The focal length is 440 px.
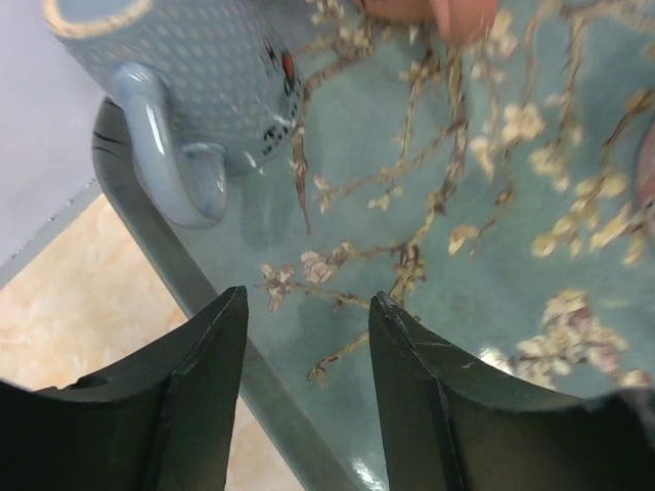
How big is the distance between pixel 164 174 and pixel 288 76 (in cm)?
7.5

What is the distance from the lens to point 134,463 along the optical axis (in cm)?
5.6

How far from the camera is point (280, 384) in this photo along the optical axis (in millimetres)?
181

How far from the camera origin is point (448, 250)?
174 mm

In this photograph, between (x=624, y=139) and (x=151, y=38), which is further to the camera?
(x=624, y=139)

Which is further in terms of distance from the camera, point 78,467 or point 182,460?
point 182,460

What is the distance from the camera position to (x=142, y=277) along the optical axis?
0.682 ft

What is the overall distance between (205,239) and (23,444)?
0.544 feet

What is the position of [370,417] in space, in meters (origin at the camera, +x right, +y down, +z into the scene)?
(0.017, 0.067, 0.172)

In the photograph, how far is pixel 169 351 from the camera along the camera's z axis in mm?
90

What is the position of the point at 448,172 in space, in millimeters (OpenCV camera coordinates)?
(48, -29, 178)

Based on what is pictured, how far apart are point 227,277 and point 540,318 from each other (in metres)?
0.125

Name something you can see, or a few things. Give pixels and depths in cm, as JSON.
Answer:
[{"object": "blue-grey dotted mug", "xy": [201, 72], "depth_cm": 13.7}, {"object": "floral tray", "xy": [477, 297], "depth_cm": 17.0}]

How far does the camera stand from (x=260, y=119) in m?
0.174

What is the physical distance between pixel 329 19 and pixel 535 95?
9.6cm

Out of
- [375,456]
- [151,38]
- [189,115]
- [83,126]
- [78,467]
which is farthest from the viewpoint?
[83,126]

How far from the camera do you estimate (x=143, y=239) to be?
18.9 cm

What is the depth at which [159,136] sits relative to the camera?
0.131 m
